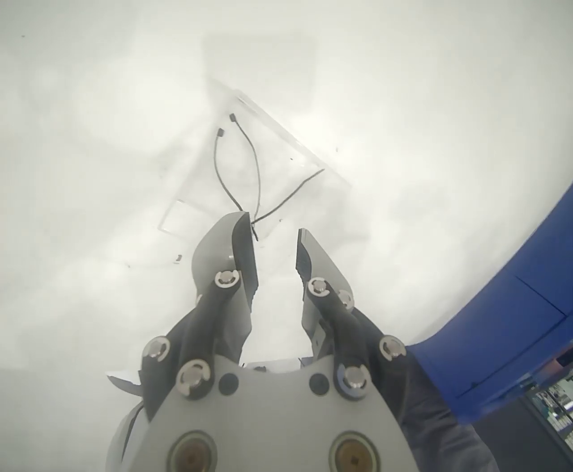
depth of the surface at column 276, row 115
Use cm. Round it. 15
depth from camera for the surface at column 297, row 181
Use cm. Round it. 18
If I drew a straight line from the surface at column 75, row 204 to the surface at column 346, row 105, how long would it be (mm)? 214
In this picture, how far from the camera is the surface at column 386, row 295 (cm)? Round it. 31
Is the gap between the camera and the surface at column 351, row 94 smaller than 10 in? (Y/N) Y
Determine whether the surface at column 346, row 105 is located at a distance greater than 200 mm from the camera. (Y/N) N
